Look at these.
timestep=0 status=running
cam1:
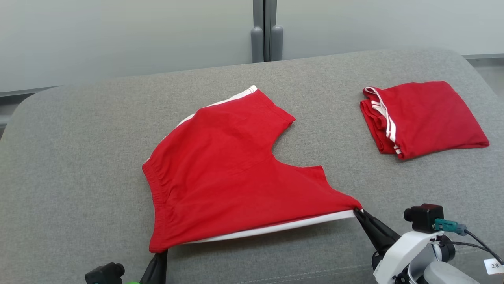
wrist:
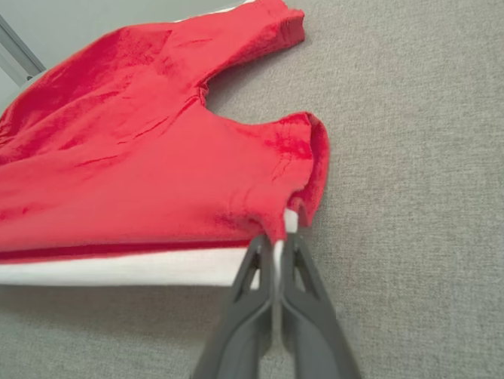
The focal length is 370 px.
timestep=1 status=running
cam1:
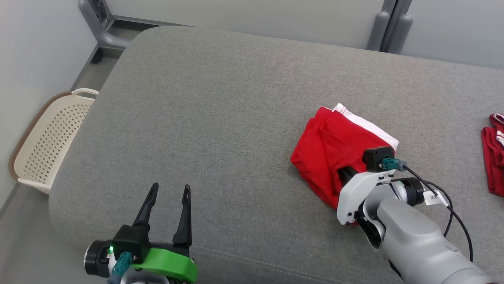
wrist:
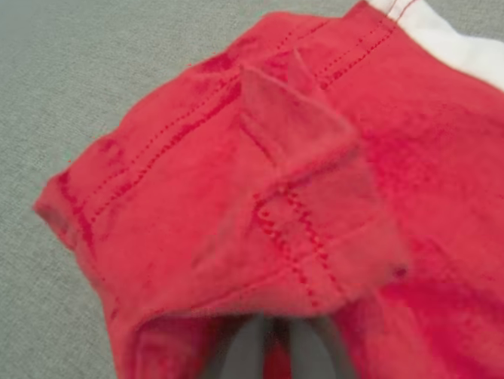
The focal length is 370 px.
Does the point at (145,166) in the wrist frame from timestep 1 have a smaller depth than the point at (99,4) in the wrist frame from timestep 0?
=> Yep
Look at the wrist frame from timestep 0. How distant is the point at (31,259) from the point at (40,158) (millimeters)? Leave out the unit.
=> 101
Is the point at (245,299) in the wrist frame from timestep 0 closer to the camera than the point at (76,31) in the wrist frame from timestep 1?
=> Yep
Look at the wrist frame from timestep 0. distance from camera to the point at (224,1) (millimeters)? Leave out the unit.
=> 857
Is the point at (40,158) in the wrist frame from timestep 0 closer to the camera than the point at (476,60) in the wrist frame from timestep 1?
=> Nope
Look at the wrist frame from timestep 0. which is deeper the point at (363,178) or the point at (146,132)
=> point at (146,132)
